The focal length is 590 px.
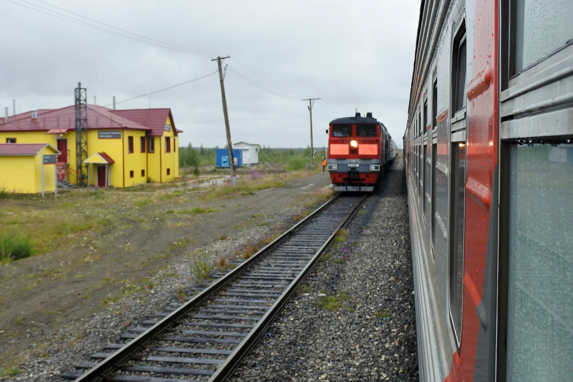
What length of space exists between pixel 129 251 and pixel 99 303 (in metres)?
4.69

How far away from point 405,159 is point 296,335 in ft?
56.7

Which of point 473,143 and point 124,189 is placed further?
point 124,189

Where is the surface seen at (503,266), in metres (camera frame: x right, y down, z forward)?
(0.51, 0.18, 1.36)

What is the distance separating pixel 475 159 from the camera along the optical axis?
1.77 m

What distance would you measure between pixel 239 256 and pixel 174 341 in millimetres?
5033

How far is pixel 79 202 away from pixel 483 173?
2827 centimetres

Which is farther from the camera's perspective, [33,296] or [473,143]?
[33,296]

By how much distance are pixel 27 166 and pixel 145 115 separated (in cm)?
1328

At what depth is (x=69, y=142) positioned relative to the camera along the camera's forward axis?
40177 mm

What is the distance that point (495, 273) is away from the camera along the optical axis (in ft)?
4.50

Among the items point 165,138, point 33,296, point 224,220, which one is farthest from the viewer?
point 165,138

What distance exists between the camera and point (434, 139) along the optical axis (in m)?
4.43

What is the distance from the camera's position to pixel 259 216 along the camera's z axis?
1831 centimetres

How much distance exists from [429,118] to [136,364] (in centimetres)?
385

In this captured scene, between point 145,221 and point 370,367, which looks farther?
point 145,221

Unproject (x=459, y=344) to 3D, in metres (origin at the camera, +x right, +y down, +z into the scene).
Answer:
(0.65, 0.58, 2.17)

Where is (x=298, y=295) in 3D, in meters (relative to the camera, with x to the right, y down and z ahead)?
(0.18, 1.53, 8.54)

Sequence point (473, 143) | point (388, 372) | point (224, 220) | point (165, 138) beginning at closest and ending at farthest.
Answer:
1. point (473, 143)
2. point (388, 372)
3. point (224, 220)
4. point (165, 138)

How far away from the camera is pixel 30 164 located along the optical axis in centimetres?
3197

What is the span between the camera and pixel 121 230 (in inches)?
673

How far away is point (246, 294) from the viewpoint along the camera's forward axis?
8.69 metres

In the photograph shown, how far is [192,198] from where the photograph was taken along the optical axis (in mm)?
26467
